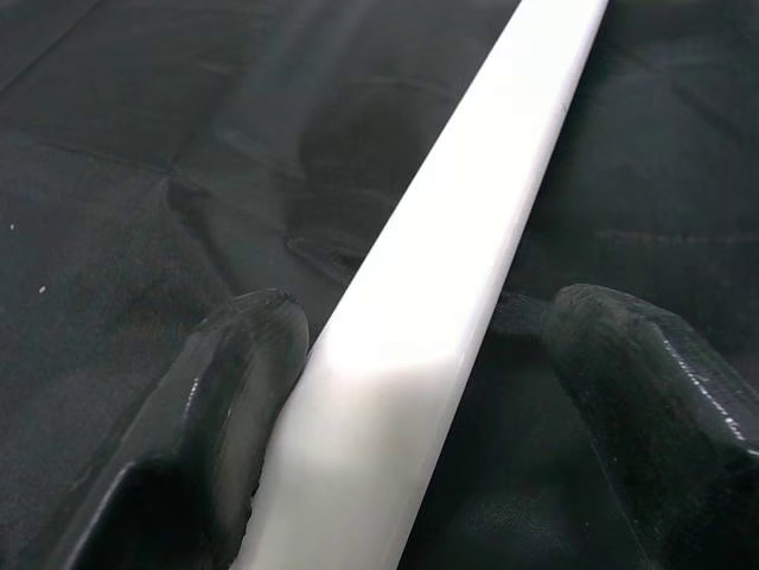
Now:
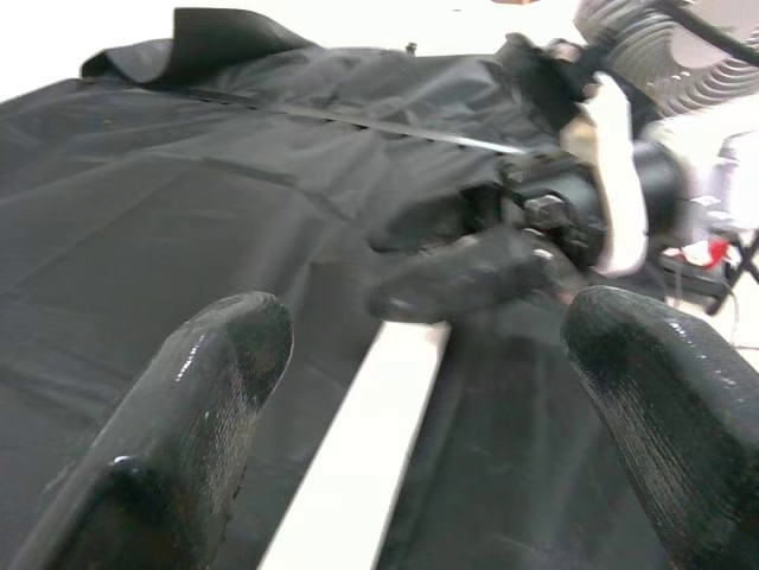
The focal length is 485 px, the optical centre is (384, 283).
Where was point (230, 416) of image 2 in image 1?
on the gripper
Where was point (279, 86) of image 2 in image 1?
out of view
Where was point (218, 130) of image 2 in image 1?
out of view
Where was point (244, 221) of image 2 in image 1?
out of view
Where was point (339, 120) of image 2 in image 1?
out of view
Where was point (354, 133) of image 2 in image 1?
out of view
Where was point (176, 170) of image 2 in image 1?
out of view
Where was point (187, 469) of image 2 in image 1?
on the gripper
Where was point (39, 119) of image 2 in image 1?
out of view
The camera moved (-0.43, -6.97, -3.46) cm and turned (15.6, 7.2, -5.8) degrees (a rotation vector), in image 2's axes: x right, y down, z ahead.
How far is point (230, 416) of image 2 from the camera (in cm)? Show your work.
Same point in image 1: it moves with the camera, so can't triangulate
Estimated depth ≈ 7.1 cm
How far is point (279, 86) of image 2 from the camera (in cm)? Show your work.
Same point in image 1: out of view, so can't triangulate
Estimated depth ≈ 46.9 cm
